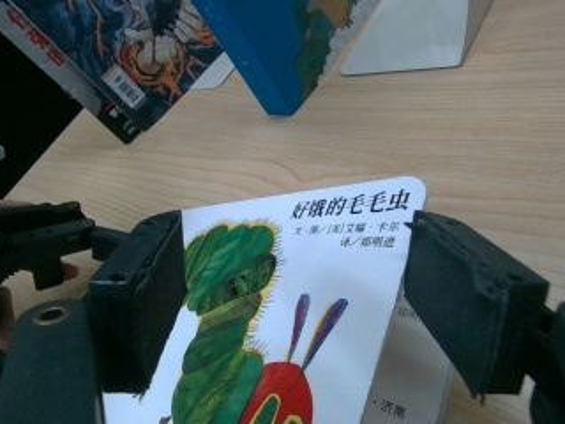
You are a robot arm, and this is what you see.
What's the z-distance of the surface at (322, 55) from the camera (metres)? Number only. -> 0.279
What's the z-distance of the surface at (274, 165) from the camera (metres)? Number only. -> 0.253
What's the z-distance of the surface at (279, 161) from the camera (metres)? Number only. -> 0.254
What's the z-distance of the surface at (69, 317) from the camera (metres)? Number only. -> 0.062
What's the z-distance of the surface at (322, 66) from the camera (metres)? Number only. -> 0.282
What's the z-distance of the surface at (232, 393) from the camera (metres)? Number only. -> 0.152
